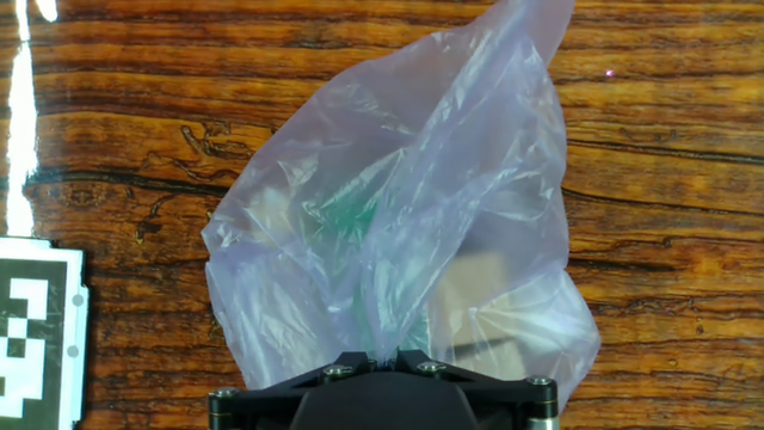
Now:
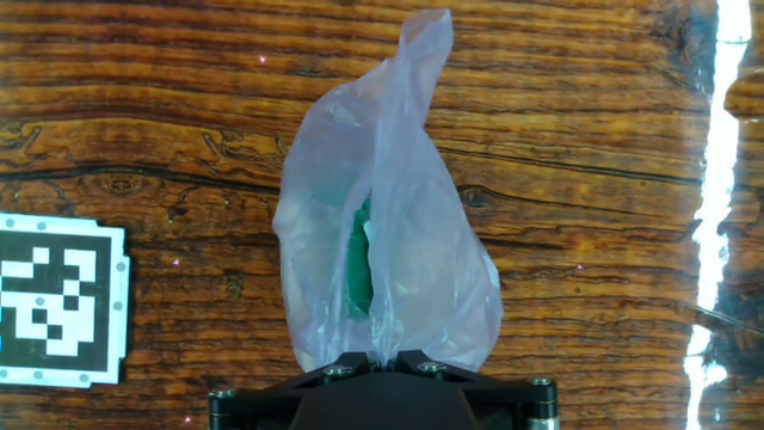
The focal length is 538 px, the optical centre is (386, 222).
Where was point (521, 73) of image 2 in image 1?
[599, 28]
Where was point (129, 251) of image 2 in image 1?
[89, 280]
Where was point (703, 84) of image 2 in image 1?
out of view
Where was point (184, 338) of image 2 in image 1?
[155, 396]
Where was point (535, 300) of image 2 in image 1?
[638, 345]
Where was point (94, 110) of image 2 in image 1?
[53, 104]
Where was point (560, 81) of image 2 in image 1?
[655, 37]
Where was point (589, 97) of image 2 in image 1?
[698, 56]
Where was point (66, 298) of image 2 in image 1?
[10, 341]
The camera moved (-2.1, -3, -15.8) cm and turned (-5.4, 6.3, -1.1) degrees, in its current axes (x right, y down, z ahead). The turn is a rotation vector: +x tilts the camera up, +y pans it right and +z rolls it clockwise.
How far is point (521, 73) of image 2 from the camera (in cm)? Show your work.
Match in image 1: (599, 28)
Lens distortion: small
With the camera's turn undone = (599, 28) rotated by (5.4, -6.3, 1.1) degrees = (544, -19)
Shift in y = -19 - 73 = -92 px
Pixels from centre = -19 - 222 = -241 px
Depth = (focal length * move down - pixels from centre * move ahead) / shift = (538 * (-3) - (-241) * (-15.8)) / (-92) = (-1614 - 3807.8) / (-92) = -5421.8 / (-92) = 58.9 cm
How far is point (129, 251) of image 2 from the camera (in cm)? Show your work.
Match in image 1: (89, 280)
Lens distortion: small
With the camera's turn undone = (89, 280) rotated by (5.4, -6.3, 1.1) degrees = (8, 225)
Shift in x = 8 - 129 = -121 px
Pixels from centre = 8 - 386 = -378 px
Depth = (focal length * move right - pixels from centre * move ahead) / shift = (538 * (-2.1) - (-378) * (-15.8)) / (-121) = (-1129.8 - 5972.4) / (-121) = -7102.2 / (-121) = 58.7 cm
